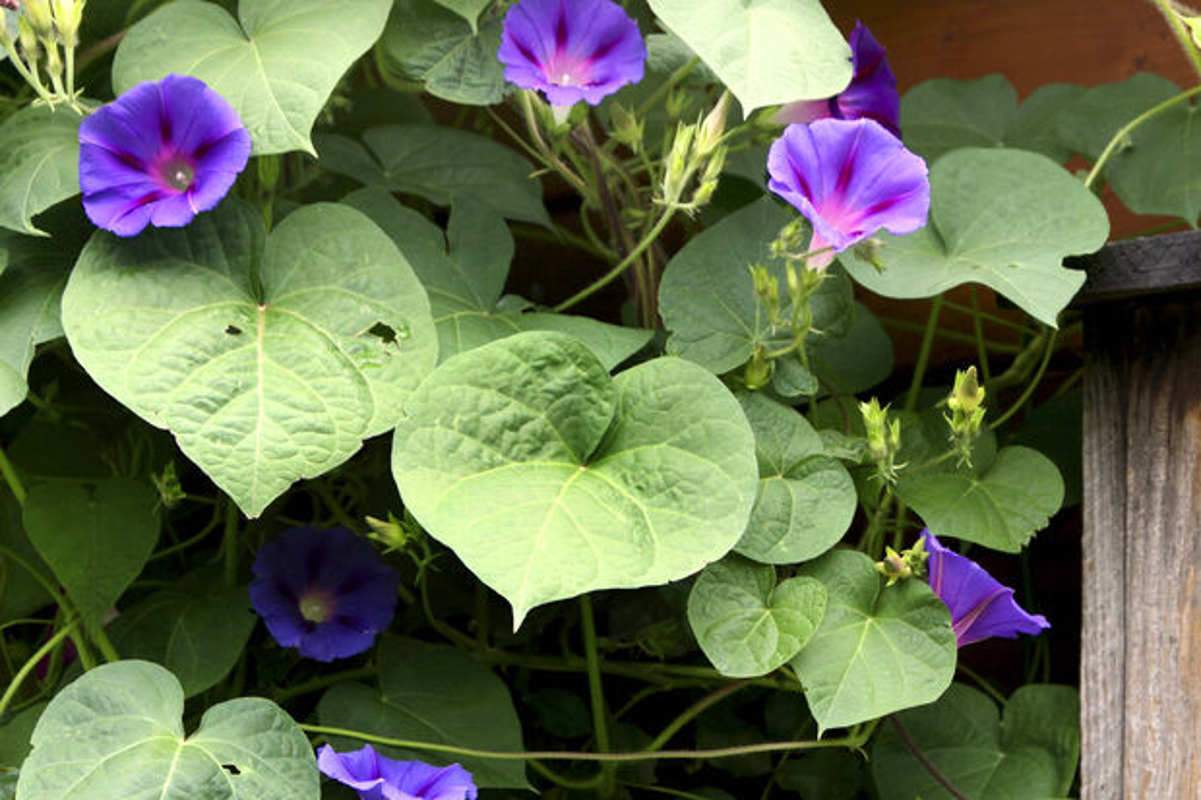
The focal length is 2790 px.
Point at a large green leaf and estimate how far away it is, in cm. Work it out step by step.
Position in the image: (254, 338)
Edges: (61, 310), (436, 357)
Size in pixels = √((436 - 61)² + (357 - 310)²) = 378 px
True size ≈ 13.4 cm
Distance from the camera = focal length × true size / size in pixels = 2790 × 13.4 / 378 = 98.9 cm
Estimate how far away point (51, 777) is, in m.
0.954
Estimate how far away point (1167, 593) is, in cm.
107.7
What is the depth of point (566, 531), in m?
0.944
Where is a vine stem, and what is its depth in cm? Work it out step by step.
Position in the image: (587, 754)
Edges: (301, 727), (859, 746)
Size in pixels = √((859 - 301)² + (746 - 727)²) = 558 px
True size ≈ 20.7 cm
Distance from the camera = focal length × true size / size in pixels = 2790 × 20.7 / 558 = 103.5 cm
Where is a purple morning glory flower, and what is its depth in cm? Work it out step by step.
Position in the image: (159, 155)
Edges: (84, 196), (237, 115)
Size in pixels = √((237 - 84)² + (196 - 115)²) = 173 px
True size ≈ 6.1 cm
Distance from the camera = focal length × true size / size in pixels = 2790 × 6.1 / 173 = 98.4 cm
